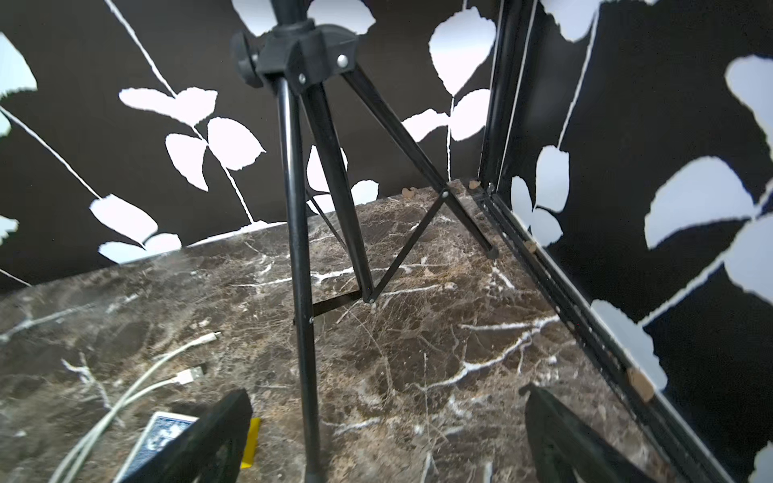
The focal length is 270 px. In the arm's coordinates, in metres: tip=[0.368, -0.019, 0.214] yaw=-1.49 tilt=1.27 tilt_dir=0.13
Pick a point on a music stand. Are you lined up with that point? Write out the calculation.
Music stand: at (299, 251)
Where the gripper would land, going straight down: below the picture
Offset right in the picture ≈ -0.062 m
Offset up in the picture ≈ 0.097 m
Picture right, in the arm's axes = (cos(yaw), sin(yaw)) = (cos(-1.49), sin(-1.49)) = (0.081, -0.997)
Picture up, in the arm's axes = (-sin(yaw), cos(yaw)) = (0.997, 0.081)
Move = offset right × picture right + offset up × picture up = -0.062 × (0.081, -0.997) + 0.097 × (0.997, 0.081) = (0.092, 0.070) m
Goal = tip + move = (0.368, -0.019) + (0.092, 0.070) = (0.460, 0.051) m
Distance to move = √(0.092² + 0.070²) = 0.116 m
Lined up (within 0.02 m)? 0.116 ≥ 0.02, so no
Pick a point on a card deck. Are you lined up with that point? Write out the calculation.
Card deck: at (160, 431)
Where the gripper would land, going straight down: below the picture
Offset right in the picture ≈ -0.252 m
Offset up in the picture ≈ 0.039 m
Picture right, in the arm's axes = (cos(yaw), sin(yaw)) = (cos(-1.49), sin(-1.49)) = (0.081, -0.997)
Picture up, in the arm's axes = (-sin(yaw), cos(yaw)) = (0.997, 0.081)
Move = offset right × picture right + offset up × picture up = -0.252 × (0.081, -0.997) + 0.039 × (0.997, 0.081) = (0.018, 0.254) m
Goal = tip + move = (0.368, -0.019) + (0.018, 0.254) = (0.386, 0.235) m
Distance to move = √(0.018² + 0.254²) = 0.255 m
Lined up (within 0.02 m)? 0.255 ≥ 0.02, so no
